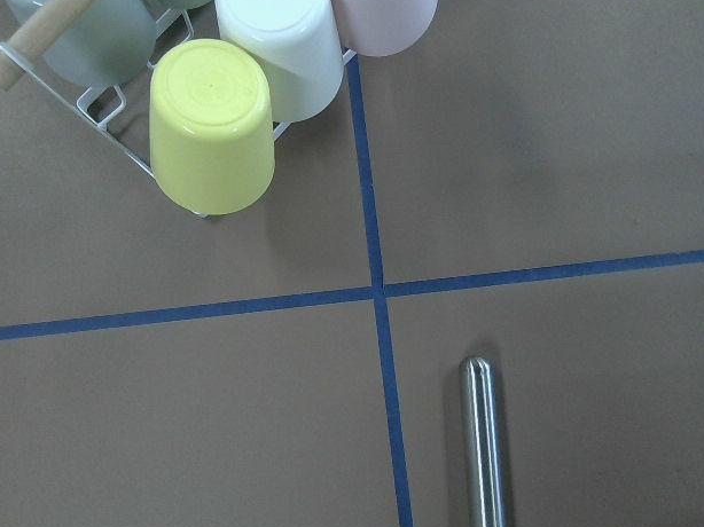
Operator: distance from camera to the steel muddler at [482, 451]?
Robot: 38.1 cm.
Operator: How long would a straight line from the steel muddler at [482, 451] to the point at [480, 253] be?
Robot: 14.6 cm.
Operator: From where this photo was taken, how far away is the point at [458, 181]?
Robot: 41.7 cm.
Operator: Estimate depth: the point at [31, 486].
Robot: 38.9 cm.
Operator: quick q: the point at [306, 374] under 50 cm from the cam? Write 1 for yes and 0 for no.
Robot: 1
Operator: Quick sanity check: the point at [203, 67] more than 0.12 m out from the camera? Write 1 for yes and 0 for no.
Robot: 1
